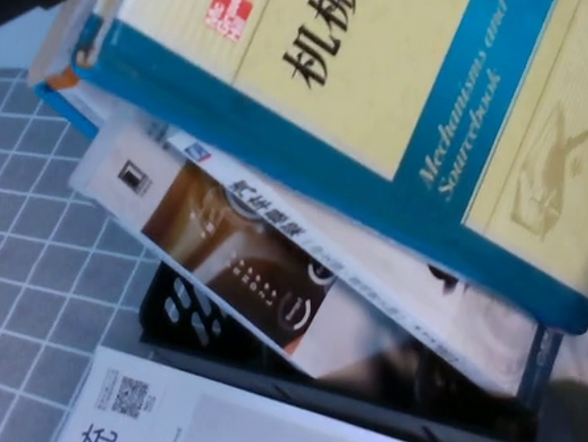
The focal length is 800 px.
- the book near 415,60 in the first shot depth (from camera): 27.6 centimetres
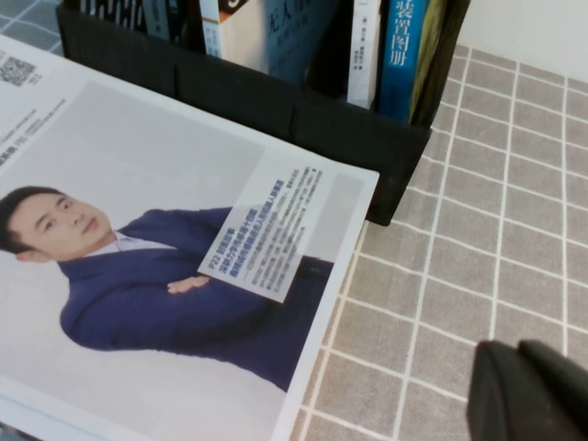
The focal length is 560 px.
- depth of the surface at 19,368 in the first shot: 58.6 centimetres
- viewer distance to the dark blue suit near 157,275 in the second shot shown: 30.6 centimetres
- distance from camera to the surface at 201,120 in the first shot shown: 22.6 centimetres
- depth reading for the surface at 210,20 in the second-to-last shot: 22.4 centimetres
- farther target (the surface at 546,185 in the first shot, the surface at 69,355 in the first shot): the surface at 69,355 in the first shot
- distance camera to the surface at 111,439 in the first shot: 47.0 centimetres
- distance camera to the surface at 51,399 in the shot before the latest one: 56.1 centimetres
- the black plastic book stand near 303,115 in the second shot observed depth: 35.3 centimetres
